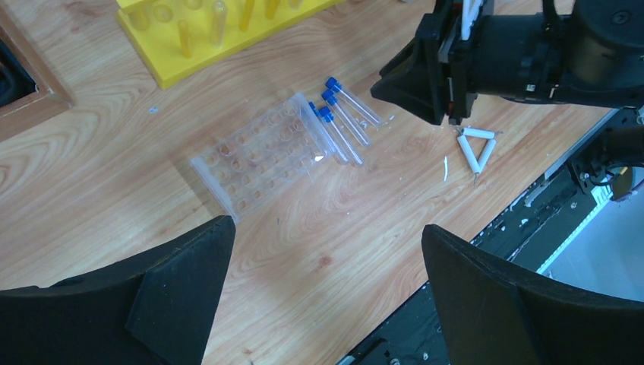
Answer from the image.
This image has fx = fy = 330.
Reading the photo as a north-up map, which of the yellow holed block located at [148, 18] or the blue cap located at [334, 85] would you reach first when walking in from its southern edge?
1. the yellow holed block
2. the blue cap
2.
For someone facing the camera, would it be right to tell them the yellow holed block located at [148, 18] is on their right compared to the blue cap located at [334, 85]?
1. no
2. yes
2.
After swapping the positions of the yellow holed block located at [148, 18] and the blue cap located at [334, 85] in an editor, which side of the yellow holed block located at [148, 18] is the blue cap located at [334, 85] on, right or left?
1. right
2. left
2.
